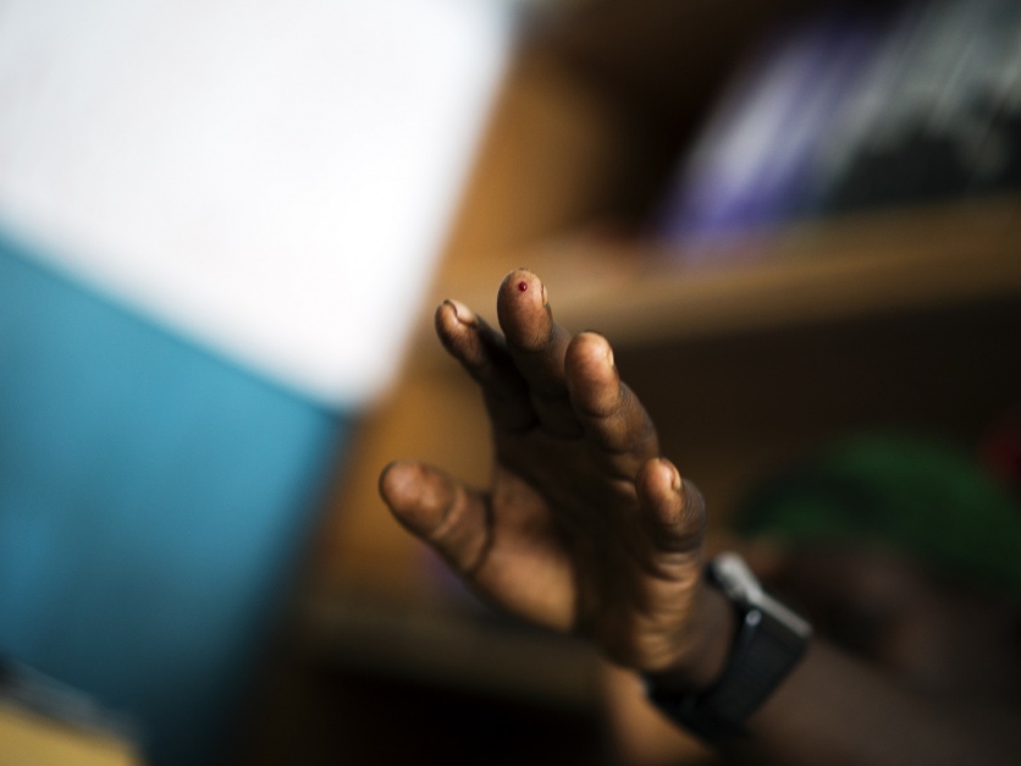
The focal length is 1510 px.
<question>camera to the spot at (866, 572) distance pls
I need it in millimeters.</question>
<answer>805 millimeters</answer>
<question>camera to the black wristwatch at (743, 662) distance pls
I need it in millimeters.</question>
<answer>577 millimeters</answer>
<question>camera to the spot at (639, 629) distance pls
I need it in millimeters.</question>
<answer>552 millimeters</answer>
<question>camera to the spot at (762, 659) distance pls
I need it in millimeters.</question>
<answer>578 millimeters</answer>
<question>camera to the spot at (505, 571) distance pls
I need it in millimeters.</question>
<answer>573 millimeters</answer>
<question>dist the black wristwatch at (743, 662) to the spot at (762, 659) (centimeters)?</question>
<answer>0.8 centimeters</answer>
